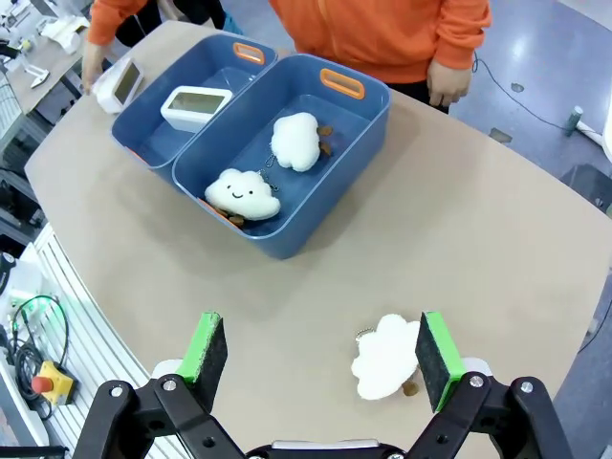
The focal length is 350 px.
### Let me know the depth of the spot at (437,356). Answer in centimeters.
About 10.8 centimeters.

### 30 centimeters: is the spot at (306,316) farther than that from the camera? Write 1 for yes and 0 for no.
1

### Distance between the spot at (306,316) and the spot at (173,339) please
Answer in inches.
About 7.7 inches.

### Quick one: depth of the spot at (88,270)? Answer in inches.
About 21.0 inches.

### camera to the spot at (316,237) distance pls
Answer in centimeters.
About 47.2 centimeters.

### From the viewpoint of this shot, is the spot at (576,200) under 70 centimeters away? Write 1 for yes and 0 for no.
1

